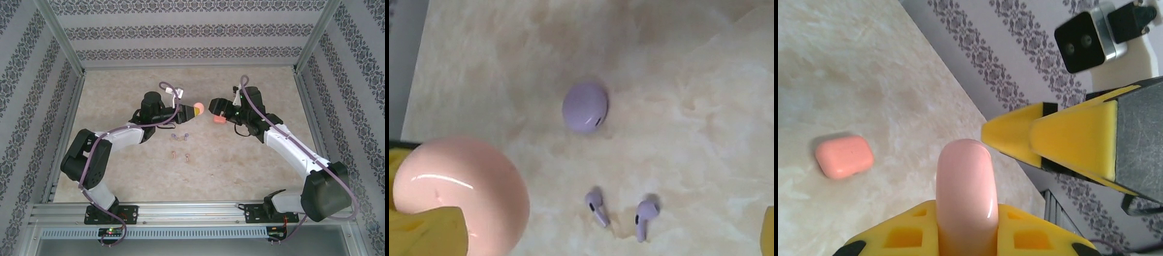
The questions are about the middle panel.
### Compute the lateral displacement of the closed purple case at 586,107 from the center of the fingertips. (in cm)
Looks like 2.4 centimetres left.

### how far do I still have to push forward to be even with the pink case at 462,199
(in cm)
I'd say 2.5 centimetres.

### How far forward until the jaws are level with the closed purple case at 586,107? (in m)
Still 0.240 metres.

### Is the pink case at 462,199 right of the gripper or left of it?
Going by the photo, left.

